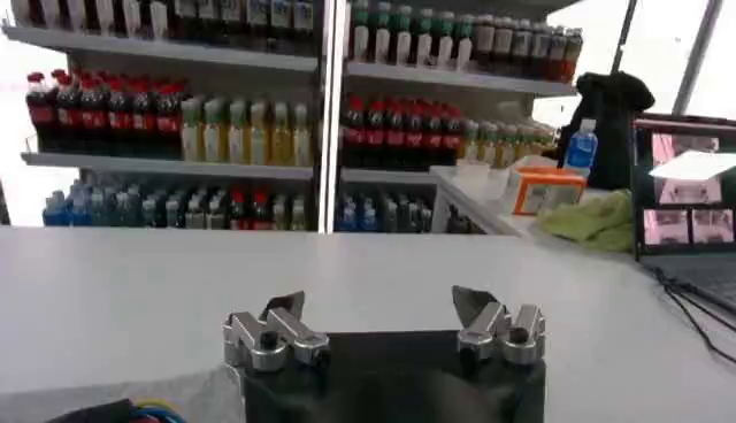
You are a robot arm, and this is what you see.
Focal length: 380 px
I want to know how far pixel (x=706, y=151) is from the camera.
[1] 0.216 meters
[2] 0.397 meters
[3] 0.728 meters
3
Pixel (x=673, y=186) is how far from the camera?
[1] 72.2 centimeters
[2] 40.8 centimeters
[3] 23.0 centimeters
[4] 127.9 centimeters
1
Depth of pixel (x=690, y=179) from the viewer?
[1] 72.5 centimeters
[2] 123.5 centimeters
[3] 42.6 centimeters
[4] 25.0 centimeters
1
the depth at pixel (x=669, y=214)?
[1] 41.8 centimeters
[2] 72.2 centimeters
2
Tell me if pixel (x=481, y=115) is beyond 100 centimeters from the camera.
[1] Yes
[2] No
1
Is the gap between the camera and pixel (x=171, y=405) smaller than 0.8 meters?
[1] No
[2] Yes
2
